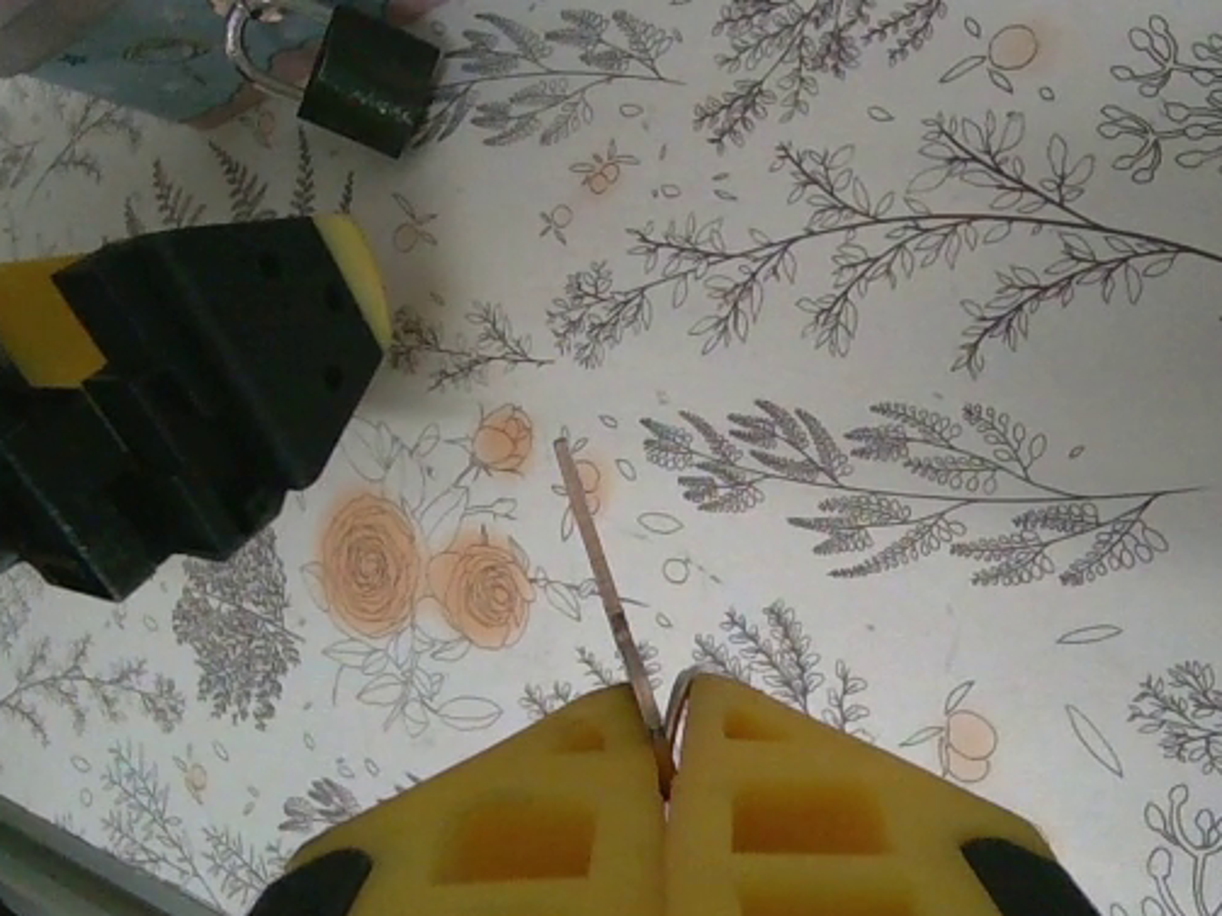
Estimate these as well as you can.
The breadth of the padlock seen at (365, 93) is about 3.1 centimeters.
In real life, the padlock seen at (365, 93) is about 5.3 centimeters long.
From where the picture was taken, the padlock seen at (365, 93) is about 24.4 centimeters away.
